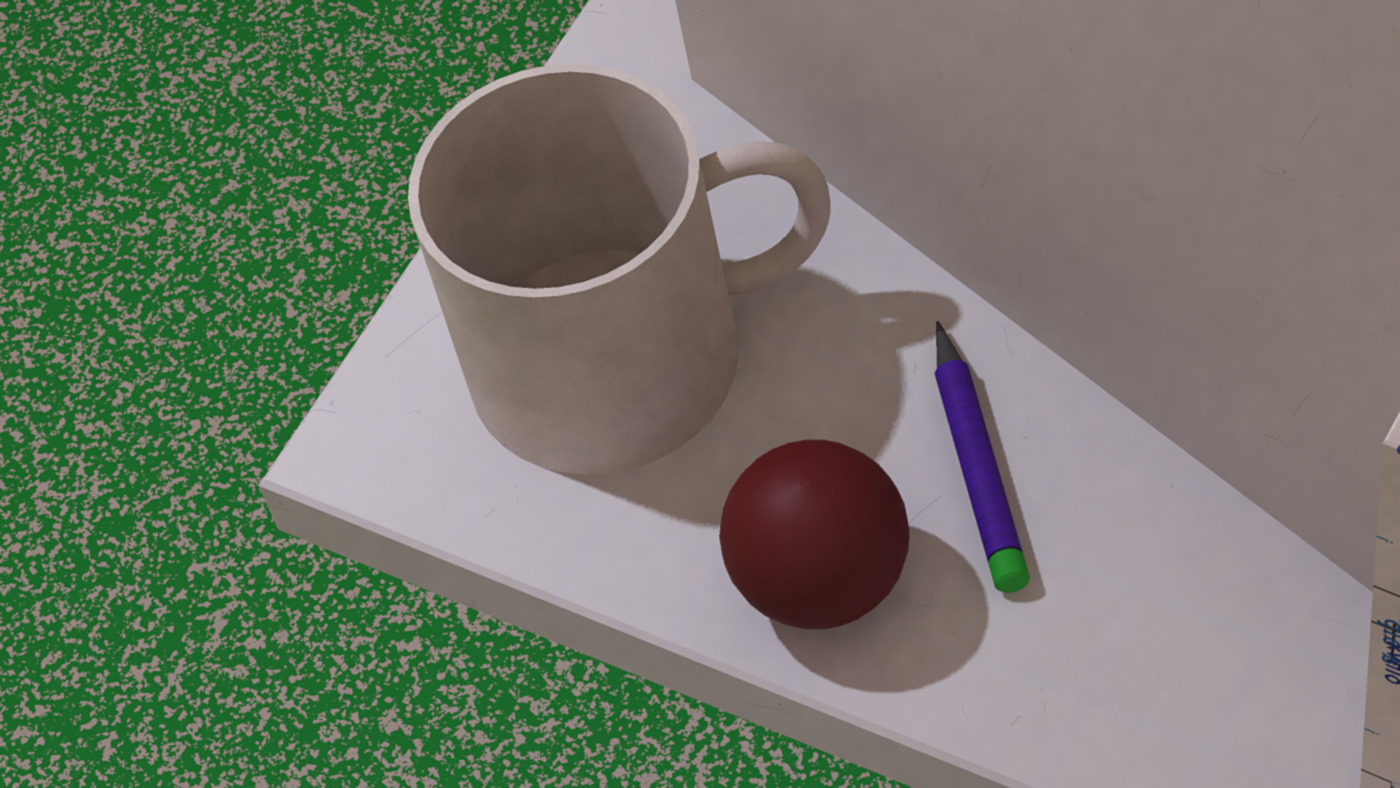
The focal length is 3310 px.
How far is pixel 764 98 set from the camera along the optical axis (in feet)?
3.51

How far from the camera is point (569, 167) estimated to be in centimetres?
103.0

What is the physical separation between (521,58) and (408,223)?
0.14m

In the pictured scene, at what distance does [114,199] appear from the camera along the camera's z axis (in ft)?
6.62

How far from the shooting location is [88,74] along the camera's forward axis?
6.817 ft

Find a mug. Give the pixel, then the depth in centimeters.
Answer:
[579,215], 105.0 centimeters

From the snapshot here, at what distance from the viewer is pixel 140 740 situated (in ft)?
5.90

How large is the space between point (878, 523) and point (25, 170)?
3.945 feet

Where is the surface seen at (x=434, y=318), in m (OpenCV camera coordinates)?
(-0.085, -0.024, 1.064)

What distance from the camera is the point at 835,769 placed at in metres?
1.73

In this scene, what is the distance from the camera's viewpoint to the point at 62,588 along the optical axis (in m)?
1.86

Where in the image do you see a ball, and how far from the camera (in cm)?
(814, 534), 93.9 cm

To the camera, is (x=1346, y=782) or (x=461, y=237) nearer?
(x=1346, y=782)

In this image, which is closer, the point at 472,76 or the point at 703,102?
the point at 703,102

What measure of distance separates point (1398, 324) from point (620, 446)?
0.26 metres

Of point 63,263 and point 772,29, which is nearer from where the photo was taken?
point 772,29

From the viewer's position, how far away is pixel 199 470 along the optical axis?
1894mm

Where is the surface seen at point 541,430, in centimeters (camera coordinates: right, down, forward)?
(-4.8, 1.1, 100.7)

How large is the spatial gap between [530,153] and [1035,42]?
0.615 feet
